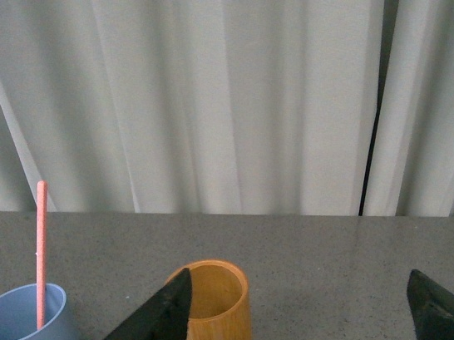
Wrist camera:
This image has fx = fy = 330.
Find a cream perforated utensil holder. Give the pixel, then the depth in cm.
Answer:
No cream perforated utensil holder in view, so I can't say.
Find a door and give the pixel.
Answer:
I don't see the door anywhere in the frame.
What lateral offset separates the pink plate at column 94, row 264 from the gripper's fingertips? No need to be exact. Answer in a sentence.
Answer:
This photo doesn't show any pink plate.
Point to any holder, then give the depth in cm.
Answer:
column 216, row 332, 28cm
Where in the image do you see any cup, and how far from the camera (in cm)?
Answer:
column 32, row 337, 29cm
